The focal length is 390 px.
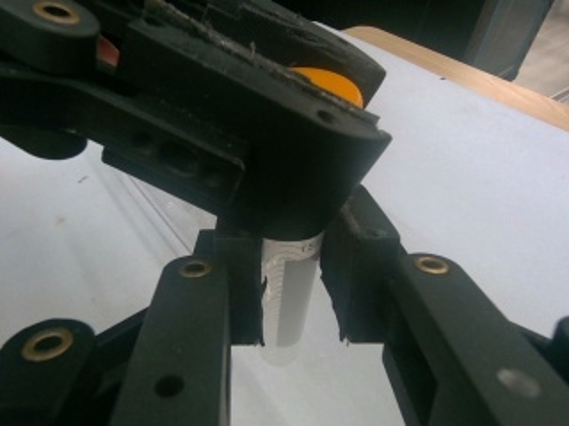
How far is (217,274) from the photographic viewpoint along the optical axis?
2.75 inches

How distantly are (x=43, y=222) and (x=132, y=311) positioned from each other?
9.4cm

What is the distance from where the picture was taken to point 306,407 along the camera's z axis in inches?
6.76

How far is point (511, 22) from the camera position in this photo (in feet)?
4.832

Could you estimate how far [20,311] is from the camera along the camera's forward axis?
0.192 metres

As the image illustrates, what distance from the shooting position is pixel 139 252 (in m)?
0.225

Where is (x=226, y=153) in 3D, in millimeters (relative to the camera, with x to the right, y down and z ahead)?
(-12, -12, 79)

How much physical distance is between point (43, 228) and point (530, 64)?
2595mm

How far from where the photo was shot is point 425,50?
522 millimetres

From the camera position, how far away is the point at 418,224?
0.849 ft

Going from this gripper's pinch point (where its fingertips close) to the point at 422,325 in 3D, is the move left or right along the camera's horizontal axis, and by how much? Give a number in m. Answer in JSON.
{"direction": "right", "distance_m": 0.020}

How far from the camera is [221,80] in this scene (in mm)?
76

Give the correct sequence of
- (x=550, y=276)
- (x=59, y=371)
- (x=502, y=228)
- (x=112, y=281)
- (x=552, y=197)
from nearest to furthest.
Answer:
1. (x=59, y=371)
2. (x=112, y=281)
3. (x=550, y=276)
4. (x=502, y=228)
5. (x=552, y=197)

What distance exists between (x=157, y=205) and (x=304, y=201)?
18.8 centimetres

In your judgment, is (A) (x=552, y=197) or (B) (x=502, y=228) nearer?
(B) (x=502, y=228)

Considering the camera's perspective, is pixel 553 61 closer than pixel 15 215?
No

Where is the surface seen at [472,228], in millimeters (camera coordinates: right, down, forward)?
(122, 10, 259)

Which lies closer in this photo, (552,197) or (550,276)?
(550,276)

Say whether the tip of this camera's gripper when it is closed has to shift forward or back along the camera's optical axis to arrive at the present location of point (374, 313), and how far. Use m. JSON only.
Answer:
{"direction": "back", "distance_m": 0.030}

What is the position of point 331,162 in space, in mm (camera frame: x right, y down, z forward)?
(10, -11, 83)

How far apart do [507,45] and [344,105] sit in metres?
1.841

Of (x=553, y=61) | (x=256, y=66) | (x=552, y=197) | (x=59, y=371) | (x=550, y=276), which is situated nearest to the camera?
(x=59, y=371)

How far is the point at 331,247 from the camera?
92 millimetres

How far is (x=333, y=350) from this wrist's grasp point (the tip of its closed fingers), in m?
0.102

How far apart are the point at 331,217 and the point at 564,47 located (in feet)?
9.915

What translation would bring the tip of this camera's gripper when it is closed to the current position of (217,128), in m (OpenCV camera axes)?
(-0.017, -0.024, -0.031)
